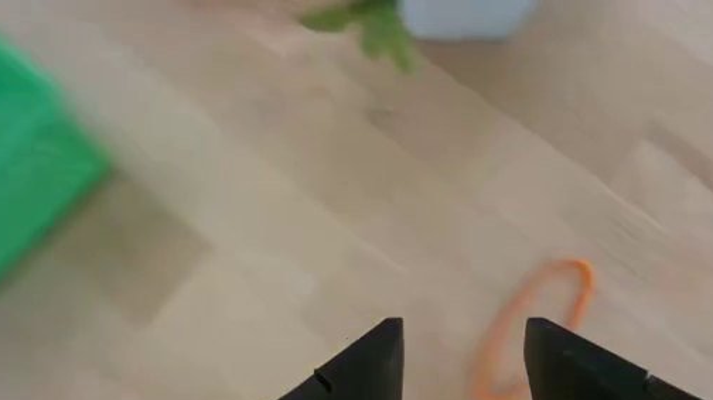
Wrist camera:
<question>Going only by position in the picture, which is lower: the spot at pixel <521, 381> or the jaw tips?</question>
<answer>the spot at pixel <521, 381></answer>
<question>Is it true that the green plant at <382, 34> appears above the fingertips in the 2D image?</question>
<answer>yes</answer>
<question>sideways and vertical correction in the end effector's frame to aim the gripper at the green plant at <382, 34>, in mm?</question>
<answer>22 left; 71 up</answer>
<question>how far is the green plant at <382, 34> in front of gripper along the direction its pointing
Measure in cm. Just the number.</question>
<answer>6.2</answer>
